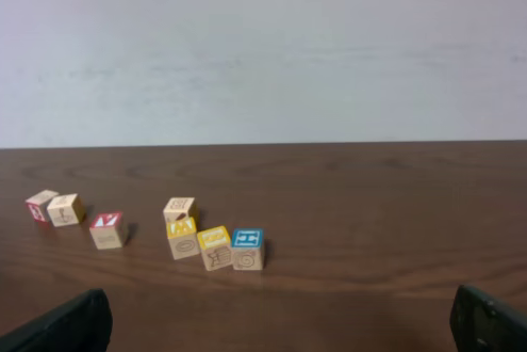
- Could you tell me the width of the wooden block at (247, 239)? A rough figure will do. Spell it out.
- three centimetres
